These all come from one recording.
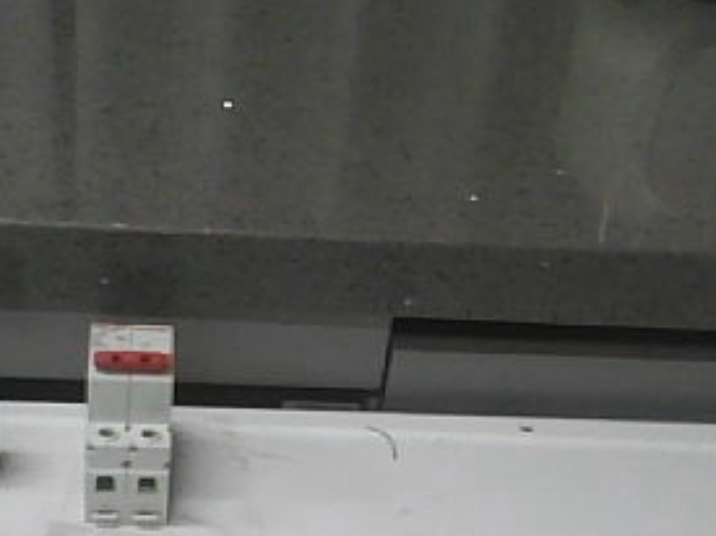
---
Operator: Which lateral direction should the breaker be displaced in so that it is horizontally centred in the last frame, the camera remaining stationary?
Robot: right
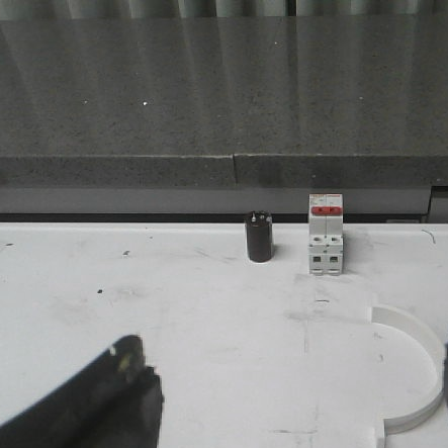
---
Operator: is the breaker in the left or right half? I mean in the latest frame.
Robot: right
